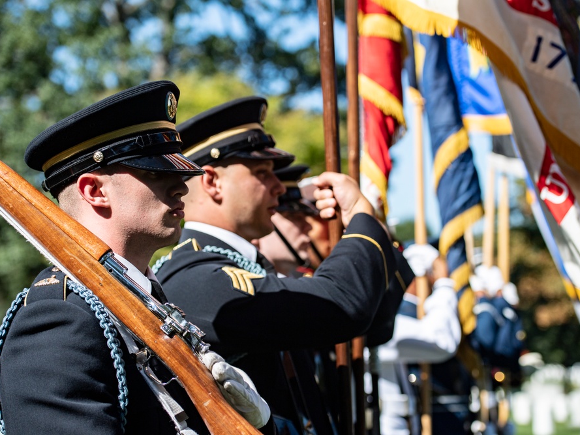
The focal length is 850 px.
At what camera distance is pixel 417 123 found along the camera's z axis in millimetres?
6962

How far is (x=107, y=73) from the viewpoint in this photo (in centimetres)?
2136

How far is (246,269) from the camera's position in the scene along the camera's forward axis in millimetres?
2899

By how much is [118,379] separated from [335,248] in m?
0.99

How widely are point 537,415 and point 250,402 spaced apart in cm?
1474

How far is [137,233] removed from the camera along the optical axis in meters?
2.17

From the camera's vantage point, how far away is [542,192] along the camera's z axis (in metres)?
3.66

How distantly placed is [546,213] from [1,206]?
2479 mm

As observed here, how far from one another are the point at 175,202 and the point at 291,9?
2665 centimetres

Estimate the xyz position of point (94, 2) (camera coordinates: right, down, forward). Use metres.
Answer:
(-5.62, -6.21, 24.50)

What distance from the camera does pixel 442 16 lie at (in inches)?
141

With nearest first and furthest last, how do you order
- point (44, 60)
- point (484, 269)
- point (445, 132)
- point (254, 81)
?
point (445, 132)
point (484, 269)
point (44, 60)
point (254, 81)

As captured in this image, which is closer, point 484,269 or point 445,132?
point 445,132

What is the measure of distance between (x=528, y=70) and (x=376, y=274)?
170cm

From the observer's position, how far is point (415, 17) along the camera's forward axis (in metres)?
3.61

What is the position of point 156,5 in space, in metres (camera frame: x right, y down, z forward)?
(-4.26, -6.78, 27.16)

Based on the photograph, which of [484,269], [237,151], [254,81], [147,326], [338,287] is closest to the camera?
[147,326]

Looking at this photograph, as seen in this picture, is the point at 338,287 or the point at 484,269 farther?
the point at 484,269

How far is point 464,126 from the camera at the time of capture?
21.9 ft

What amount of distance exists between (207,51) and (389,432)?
22758 mm

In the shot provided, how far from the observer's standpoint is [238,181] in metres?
3.17

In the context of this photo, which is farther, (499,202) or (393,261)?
(499,202)

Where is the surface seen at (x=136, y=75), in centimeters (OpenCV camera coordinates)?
(-398, -366, 2198)
